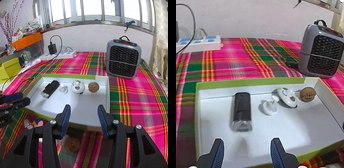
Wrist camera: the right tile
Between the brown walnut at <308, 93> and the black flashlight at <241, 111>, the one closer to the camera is the black flashlight.
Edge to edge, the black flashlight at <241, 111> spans 2.6 centimetres.
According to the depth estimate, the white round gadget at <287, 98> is 23.1 centimetres from the camera.
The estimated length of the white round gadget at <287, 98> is 4.0 centimetres.
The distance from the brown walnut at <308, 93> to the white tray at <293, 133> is 8.6 centimetres.
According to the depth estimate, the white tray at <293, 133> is 20.5 centimetres from the camera.
